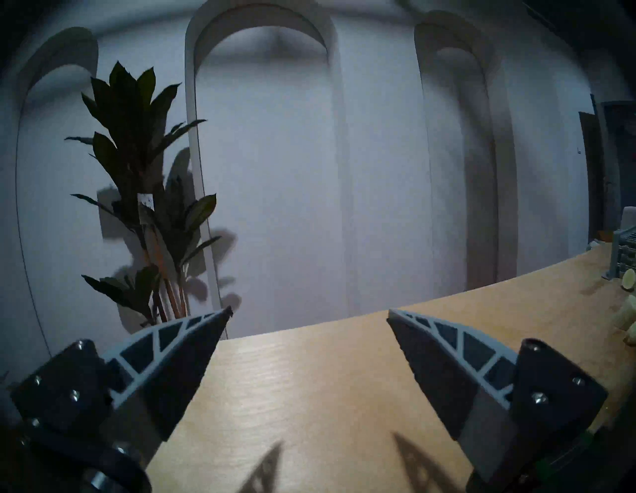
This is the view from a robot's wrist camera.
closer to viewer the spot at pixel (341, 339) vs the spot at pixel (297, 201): spot at pixel (341, 339)
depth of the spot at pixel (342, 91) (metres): 1.24
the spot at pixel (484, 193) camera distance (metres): 1.70
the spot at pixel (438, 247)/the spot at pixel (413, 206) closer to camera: spot at pixel (413, 206)
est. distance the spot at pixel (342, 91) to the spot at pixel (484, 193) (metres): 1.31
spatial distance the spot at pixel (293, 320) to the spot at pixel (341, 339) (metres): 1.28
